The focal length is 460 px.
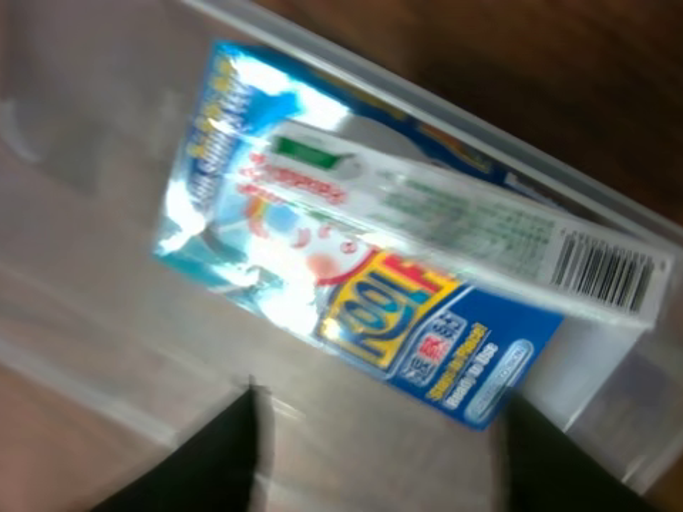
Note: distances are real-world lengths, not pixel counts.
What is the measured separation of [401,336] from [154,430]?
0.616ft

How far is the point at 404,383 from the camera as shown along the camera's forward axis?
20.6cm

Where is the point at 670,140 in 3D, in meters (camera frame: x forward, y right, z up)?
(0.178, 0.136, 0.048)

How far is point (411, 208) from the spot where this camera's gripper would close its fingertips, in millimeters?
63

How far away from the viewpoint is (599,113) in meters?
0.181

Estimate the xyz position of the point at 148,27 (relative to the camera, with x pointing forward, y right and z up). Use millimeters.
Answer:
(216, -87, 104)

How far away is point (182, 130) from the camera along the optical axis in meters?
0.227

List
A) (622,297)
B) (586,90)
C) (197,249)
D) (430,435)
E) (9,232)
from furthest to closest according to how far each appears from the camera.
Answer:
(9,232), (430,435), (197,249), (586,90), (622,297)

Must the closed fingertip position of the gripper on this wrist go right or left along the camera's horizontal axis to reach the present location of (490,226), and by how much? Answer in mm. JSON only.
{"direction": "right", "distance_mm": 35}

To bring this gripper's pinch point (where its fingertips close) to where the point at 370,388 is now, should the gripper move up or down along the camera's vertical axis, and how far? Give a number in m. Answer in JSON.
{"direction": "down", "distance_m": 0.038}

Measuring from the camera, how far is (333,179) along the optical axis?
0.137 metres

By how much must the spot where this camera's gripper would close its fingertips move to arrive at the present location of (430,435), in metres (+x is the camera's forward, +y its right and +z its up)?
(0.157, 0.041, -0.065)

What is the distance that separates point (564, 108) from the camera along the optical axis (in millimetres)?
184

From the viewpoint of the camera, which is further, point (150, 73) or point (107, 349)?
point (107, 349)

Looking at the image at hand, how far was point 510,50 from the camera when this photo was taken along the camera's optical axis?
0.599 ft

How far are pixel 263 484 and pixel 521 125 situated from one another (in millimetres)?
170

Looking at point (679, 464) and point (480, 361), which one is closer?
point (480, 361)

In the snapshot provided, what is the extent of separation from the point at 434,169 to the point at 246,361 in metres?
0.174

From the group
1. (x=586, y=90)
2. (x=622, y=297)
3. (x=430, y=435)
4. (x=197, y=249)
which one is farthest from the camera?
(x=430, y=435)

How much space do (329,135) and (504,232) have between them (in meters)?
0.059

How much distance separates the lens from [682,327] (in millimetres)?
200

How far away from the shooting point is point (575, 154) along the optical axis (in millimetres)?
188

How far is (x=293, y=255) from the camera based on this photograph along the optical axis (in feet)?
0.658

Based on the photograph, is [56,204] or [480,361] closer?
[480,361]

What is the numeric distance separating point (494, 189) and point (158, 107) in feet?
0.559

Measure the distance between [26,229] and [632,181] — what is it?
1.016 ft

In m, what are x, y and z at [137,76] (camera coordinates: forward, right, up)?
(0.224, -0.095, 0.085)
